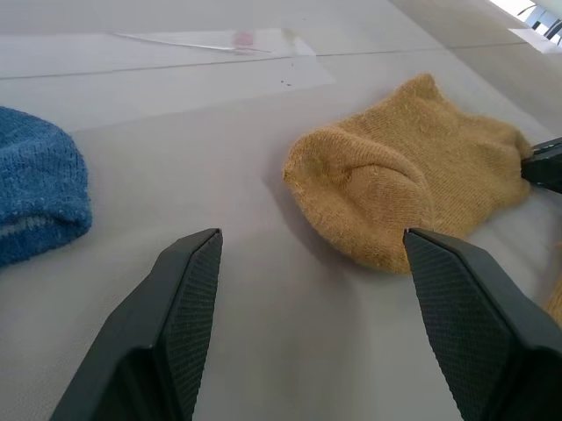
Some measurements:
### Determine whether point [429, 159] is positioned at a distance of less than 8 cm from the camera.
No

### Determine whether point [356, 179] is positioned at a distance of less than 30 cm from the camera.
Yes

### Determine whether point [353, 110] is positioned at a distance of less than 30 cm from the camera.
Yes

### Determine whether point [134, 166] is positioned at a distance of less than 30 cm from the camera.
Yes

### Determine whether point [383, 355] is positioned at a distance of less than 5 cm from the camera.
No

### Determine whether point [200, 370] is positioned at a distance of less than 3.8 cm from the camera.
No

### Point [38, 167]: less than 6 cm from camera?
No

